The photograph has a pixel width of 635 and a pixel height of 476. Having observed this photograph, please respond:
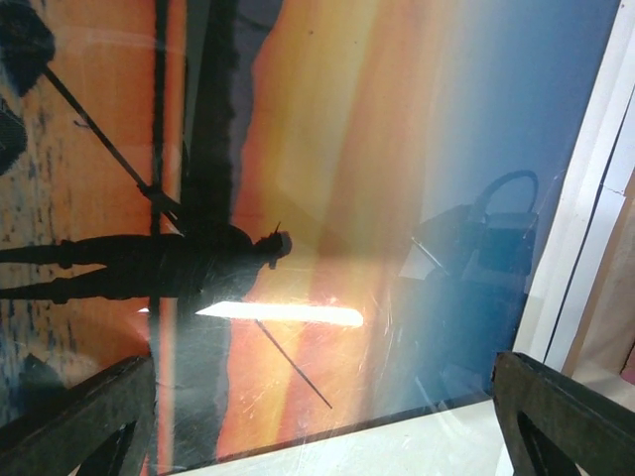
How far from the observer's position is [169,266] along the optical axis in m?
0.090

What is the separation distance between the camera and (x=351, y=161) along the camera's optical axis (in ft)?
0.337

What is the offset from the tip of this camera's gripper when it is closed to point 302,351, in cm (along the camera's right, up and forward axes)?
(-0.6, 0.1, 1.9)

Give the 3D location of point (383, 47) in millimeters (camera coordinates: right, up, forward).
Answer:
(16, 48, 97)

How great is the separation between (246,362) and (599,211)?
6.16 inches

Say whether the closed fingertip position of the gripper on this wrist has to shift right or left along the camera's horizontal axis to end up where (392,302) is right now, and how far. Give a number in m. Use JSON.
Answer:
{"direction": "right", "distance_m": 0.022}

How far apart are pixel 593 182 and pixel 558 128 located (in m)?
0.036

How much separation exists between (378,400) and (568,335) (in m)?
0.109

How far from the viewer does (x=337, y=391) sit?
0.126 m

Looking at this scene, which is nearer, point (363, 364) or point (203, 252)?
point (203, 252)

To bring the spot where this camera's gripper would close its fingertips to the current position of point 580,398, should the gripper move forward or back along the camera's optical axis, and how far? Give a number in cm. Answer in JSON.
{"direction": "back", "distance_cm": 2.9}

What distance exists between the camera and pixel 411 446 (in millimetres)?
154

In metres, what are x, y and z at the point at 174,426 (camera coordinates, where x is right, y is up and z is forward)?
(-0.039, -0.050, 0.103)

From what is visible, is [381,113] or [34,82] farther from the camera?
[381,113]

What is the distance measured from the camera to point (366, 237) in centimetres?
11.2

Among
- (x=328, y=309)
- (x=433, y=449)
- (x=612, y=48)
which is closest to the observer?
(x=328, y=309)

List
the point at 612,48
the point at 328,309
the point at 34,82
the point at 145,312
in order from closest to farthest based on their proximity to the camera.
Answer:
the point at 34,82
the point at 145,312
the point at 328,309
the point at 612,48

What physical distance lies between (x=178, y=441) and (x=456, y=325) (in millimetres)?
100

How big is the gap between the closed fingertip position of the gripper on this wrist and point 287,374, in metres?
0.023

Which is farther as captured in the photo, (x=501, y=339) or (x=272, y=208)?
(x=501, y=339)

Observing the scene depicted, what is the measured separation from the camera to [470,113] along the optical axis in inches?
4.55

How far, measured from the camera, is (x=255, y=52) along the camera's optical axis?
0.084 meters

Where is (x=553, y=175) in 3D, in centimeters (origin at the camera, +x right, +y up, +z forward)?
(8.6, 2.4, 14.2)

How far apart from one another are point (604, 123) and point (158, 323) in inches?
6.69

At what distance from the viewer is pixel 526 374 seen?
80 mm

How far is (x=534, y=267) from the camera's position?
154 mm
